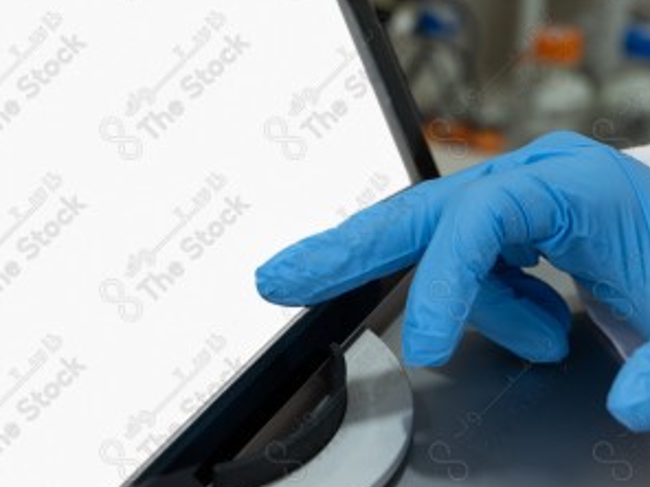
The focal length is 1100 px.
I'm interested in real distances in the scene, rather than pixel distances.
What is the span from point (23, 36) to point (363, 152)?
0.27m

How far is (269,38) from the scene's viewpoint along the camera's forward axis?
0.64 metres

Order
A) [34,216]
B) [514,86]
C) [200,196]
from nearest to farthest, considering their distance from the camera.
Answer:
1. [34,216]
2. [200,196]
3. [514,86]

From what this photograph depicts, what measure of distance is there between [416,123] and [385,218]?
144 mm

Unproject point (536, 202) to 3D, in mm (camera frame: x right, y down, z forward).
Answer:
(115, -22, 603)

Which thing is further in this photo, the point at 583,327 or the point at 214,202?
the point at 583,327

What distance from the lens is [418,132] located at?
744 millimetres

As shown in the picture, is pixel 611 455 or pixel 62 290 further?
pixel 611 455

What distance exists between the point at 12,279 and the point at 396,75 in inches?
13.6

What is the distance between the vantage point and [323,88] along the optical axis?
673 millimetres

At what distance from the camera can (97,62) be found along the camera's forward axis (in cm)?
52

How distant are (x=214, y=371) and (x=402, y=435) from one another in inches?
5.1

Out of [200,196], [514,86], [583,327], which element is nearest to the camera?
[200,196]

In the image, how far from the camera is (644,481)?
0.64m

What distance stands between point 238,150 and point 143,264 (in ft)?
0.34

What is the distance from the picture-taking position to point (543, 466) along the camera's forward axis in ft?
2.10

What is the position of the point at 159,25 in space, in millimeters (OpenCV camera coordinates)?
(-87, -114, 565)

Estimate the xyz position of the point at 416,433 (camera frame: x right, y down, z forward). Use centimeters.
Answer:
(5, 11, 65)

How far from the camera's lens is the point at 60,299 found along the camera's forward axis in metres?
0.48

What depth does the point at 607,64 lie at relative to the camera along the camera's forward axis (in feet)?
7.88

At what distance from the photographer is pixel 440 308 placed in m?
0.58

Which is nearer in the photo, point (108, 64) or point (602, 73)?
point (108, 64)

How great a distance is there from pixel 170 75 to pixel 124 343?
0.15m
